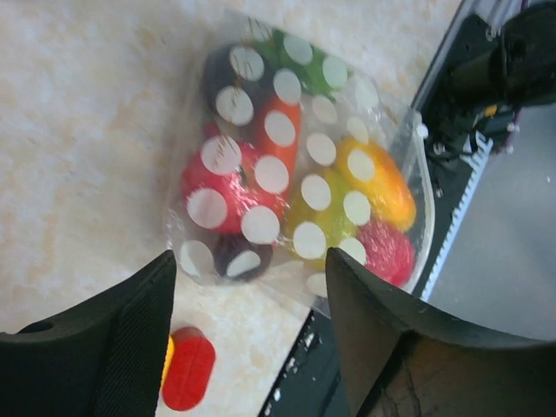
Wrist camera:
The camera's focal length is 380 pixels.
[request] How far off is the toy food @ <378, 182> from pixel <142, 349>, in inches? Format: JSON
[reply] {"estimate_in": 11}
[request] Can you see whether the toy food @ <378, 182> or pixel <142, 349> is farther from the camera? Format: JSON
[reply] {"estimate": "toy food @ <378, 182>"}
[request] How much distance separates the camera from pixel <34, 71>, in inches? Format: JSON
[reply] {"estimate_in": 12}
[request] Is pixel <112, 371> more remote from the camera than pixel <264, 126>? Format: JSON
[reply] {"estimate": false}
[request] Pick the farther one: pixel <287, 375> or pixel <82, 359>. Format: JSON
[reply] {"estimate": "pixel <287, 375>"}
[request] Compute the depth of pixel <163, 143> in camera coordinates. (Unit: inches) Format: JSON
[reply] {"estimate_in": 13}
